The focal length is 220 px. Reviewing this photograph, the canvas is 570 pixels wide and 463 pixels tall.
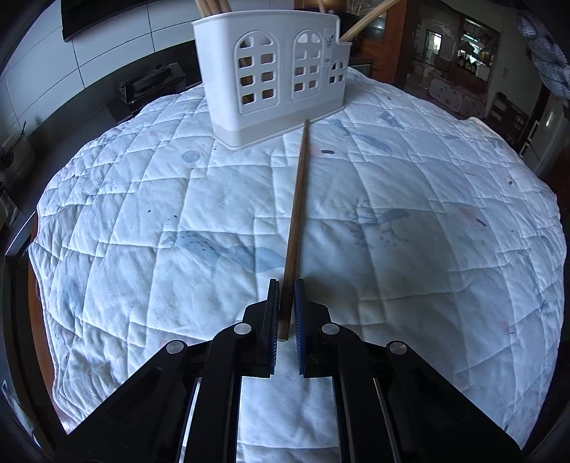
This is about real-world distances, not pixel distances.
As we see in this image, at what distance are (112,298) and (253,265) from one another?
119 millimetres

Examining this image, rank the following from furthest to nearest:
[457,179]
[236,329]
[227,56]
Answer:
[457,179]
[227,56]
[236,329]

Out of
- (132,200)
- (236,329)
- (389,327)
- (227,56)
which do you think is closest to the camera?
(236,329)

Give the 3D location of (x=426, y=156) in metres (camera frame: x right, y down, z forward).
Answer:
(0.175, -0.093, 0.225)

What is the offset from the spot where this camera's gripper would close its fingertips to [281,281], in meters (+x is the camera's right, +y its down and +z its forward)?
(-0.004, -0.002, 0.006)

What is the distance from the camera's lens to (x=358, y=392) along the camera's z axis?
0.048 metres

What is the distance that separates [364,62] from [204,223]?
1.114 meters

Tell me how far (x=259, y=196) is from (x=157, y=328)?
0.128m

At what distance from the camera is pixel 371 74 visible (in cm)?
88.5

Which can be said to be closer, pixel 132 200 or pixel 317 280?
pixel 317 280

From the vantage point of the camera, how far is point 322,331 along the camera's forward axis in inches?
3.04

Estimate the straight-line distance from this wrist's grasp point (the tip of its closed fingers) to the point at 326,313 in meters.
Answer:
0.040

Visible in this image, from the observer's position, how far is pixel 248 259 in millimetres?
145

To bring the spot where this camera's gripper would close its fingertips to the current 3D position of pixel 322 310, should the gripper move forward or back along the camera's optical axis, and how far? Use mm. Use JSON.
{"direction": "back", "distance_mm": 34}

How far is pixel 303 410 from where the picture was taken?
0.090 metres

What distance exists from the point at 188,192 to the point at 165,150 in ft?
0.321

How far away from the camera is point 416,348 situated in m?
0.106

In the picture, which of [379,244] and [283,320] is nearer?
[283,320]

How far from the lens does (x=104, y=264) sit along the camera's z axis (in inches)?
5.50

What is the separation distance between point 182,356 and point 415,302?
0.451 feet

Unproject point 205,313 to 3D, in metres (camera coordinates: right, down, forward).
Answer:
(-0.051, 0.052, 0.123)

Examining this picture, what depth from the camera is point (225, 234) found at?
0.514 ft

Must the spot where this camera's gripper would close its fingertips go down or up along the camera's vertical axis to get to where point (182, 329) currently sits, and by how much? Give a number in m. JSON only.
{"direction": "down", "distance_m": 0.027}

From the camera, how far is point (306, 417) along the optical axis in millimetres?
87

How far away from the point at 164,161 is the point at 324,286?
0.710 ft

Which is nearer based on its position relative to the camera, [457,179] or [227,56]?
[227,56]

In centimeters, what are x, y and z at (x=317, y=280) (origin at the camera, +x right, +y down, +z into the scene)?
(1.9, 3.1, 13.6)
